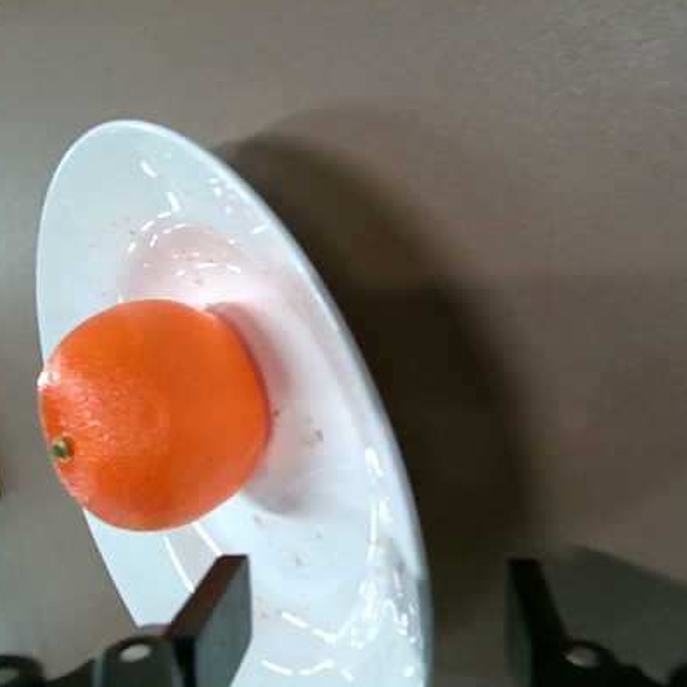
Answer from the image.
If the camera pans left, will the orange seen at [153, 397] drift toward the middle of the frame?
yes
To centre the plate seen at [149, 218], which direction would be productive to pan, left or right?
left
